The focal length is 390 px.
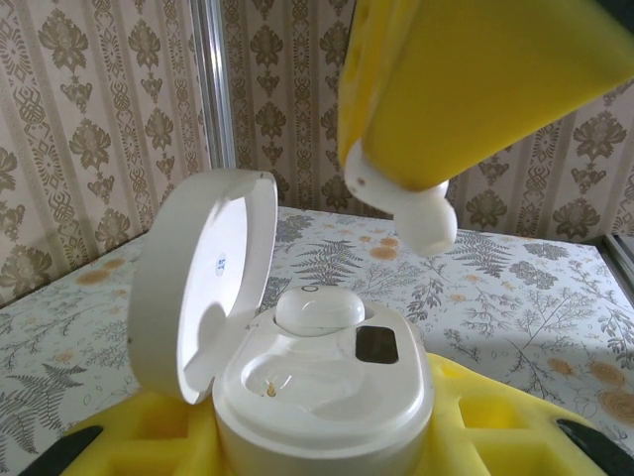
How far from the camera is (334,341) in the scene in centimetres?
7.9

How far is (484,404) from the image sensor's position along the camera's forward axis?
0.07 meters

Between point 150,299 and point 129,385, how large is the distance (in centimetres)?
35.6

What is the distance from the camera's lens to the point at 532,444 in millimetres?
57

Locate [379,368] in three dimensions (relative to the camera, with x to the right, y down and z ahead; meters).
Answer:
(0.011, 0.023, 0.070)

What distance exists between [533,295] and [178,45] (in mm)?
703

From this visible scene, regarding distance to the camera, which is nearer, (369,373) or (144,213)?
(369,373)

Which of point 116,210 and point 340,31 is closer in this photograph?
point 116,210

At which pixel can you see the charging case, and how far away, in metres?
[332,392], 0.064 metres

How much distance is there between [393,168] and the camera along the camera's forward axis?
0.07 m

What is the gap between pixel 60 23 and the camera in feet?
1.64

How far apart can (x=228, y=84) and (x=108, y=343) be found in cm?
56.3

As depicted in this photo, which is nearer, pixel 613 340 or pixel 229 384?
pixel 229 384

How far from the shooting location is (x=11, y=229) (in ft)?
1.56

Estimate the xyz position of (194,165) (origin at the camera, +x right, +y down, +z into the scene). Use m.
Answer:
(-0.255, -0.149, 0.781)

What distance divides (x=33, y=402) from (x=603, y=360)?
525 millimetres

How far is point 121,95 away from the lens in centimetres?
59.8

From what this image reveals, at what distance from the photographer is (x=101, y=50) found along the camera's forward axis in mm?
556
